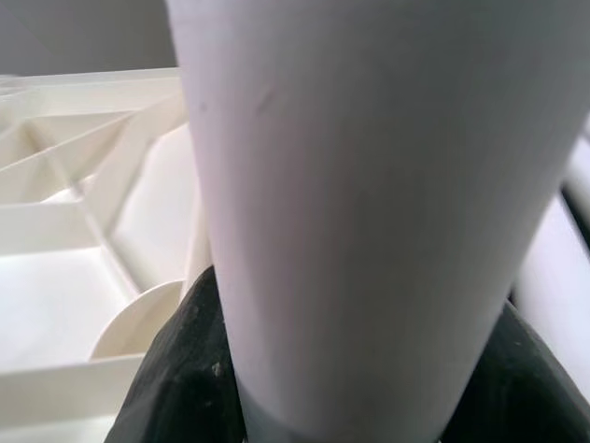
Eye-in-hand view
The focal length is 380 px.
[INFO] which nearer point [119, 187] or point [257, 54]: Point [257, 54].
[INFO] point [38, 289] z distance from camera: 20.8 cm.
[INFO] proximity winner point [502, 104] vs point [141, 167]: Point [502, 104].
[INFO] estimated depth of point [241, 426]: 6.3 cm.
